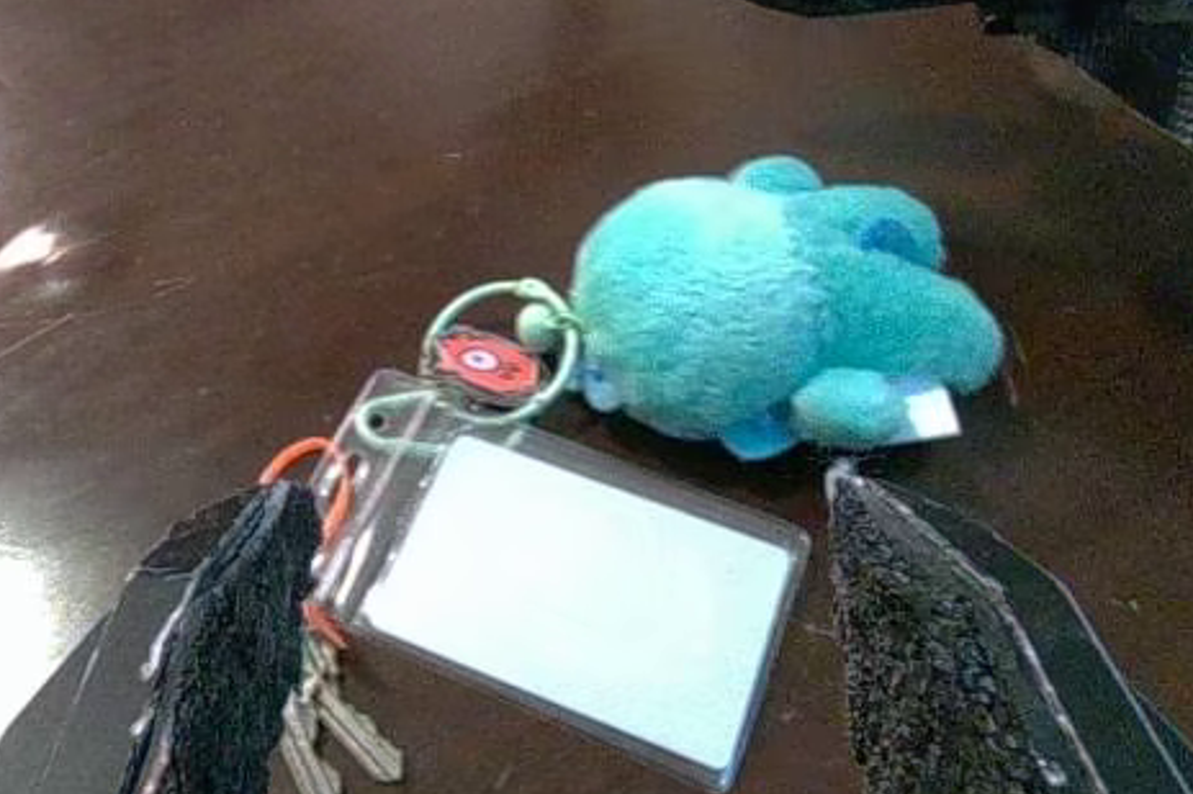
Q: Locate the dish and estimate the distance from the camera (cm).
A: No dish in this image.
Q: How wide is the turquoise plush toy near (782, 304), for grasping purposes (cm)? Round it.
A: About 9 cm.
